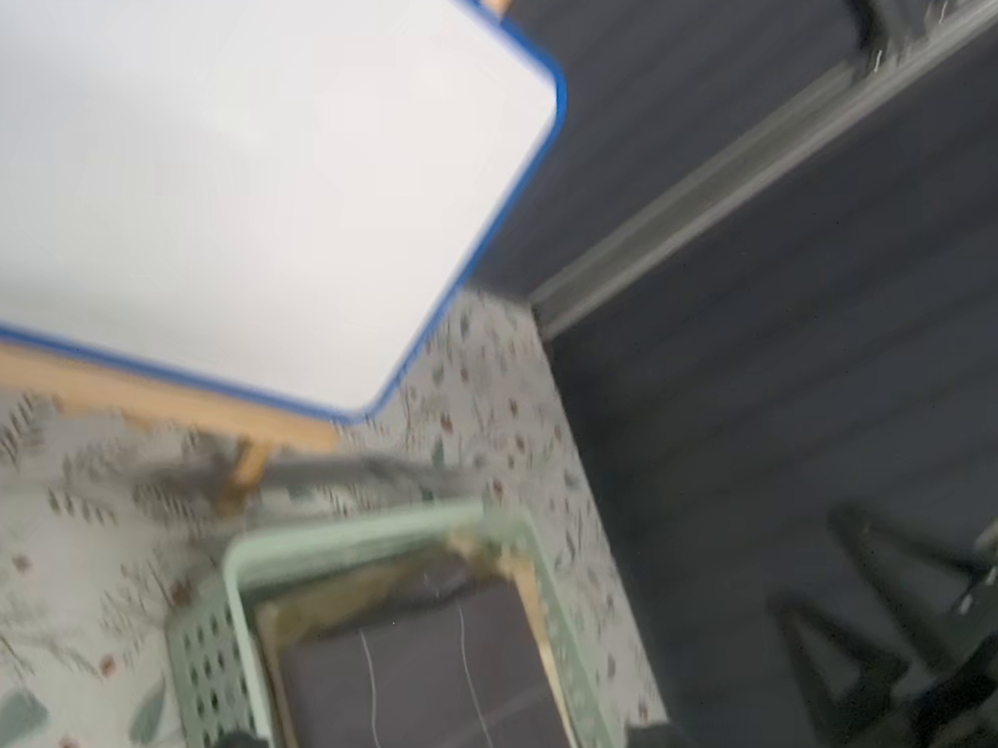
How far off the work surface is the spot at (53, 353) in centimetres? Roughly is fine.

8 cm

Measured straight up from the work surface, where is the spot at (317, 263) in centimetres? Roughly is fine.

16 cm

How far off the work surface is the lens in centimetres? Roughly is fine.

36 cm

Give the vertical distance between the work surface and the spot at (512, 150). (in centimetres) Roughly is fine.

24 cm

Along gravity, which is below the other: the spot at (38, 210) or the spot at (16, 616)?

the spot at (16, 616)

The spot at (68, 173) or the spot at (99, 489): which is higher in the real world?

the spot at (68, 173)

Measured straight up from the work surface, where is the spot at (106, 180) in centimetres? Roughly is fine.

15 cm

